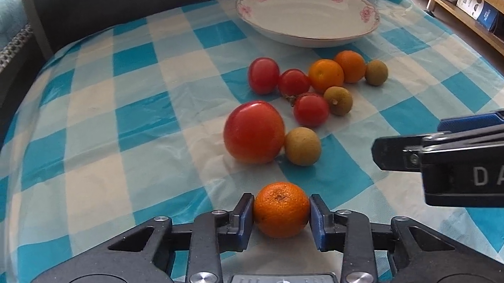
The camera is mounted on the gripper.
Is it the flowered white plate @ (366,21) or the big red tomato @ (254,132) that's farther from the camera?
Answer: The flowered white plate
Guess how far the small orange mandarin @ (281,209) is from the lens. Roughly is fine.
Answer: 13 cm
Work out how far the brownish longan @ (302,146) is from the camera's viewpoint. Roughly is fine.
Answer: 18 cm
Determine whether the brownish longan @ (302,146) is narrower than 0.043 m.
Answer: Yes
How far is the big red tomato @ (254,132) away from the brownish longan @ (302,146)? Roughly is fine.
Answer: 3 cm
